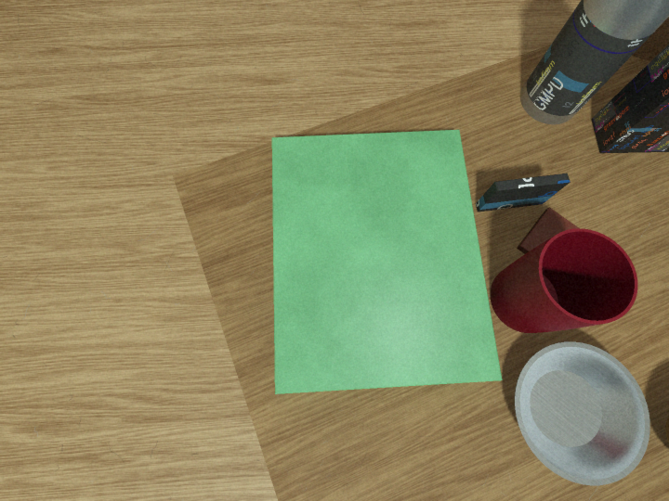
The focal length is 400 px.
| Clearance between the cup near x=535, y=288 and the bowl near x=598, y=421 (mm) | 10 |
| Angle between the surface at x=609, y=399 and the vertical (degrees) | 47 |
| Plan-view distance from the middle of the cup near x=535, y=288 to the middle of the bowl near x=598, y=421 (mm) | 95 |
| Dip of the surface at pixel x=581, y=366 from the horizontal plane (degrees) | 44 |
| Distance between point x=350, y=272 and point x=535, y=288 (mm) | 143 |
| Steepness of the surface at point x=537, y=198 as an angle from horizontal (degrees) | 90 |
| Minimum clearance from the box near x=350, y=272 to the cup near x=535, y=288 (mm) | 9 |
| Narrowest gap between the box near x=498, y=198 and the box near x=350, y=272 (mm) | 11 |
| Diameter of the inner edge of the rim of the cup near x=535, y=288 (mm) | 63 |
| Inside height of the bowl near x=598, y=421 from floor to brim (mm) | 22 |
